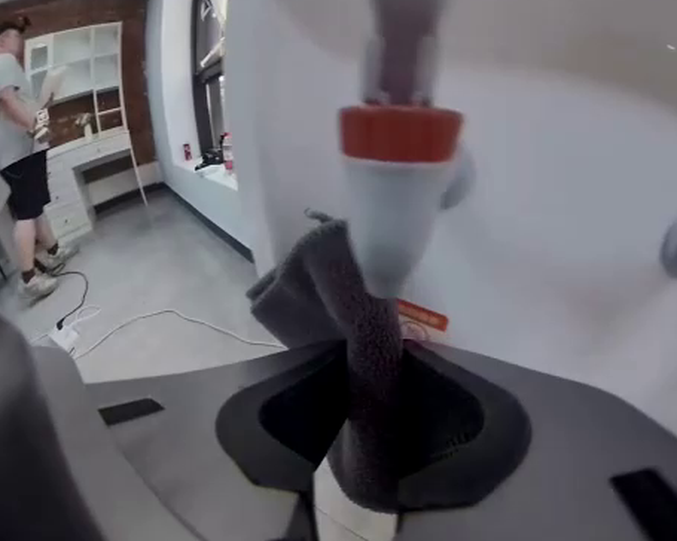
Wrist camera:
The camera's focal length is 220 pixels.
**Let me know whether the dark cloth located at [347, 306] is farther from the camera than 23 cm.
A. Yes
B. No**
B. No

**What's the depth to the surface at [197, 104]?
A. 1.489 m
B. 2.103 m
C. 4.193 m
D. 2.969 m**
A. 1.489 m

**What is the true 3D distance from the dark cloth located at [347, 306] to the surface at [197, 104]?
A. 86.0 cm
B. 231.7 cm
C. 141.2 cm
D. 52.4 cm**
B. 231.7 cm

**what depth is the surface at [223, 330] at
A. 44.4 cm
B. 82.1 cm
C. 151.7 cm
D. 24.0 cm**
B. 82.1 cm

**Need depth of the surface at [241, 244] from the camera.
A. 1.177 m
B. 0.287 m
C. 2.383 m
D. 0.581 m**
A. 1.177 m

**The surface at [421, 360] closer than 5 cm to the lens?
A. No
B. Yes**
A. No

